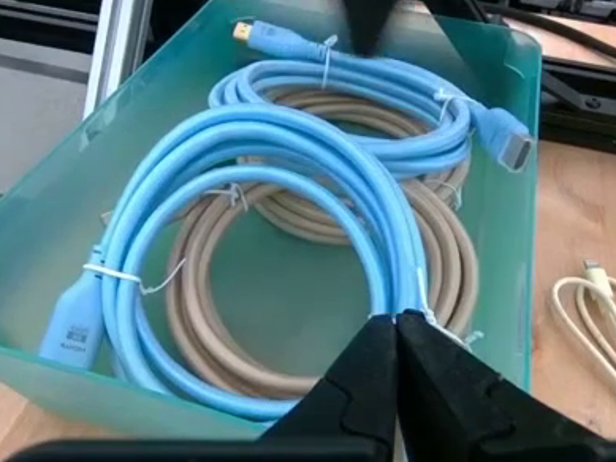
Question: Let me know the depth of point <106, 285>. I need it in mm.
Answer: ~168 millimetres.

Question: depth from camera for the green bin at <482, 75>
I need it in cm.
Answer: ~28.7 centimetres.

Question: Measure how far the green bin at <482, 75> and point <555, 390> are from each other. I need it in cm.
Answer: ~17.7 centimetres.

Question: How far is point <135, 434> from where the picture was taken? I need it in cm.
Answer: ~18.2 centimetres.

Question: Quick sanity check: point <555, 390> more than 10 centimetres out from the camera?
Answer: Yep.

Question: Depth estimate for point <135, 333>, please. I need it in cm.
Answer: ~16.5 centimetres.

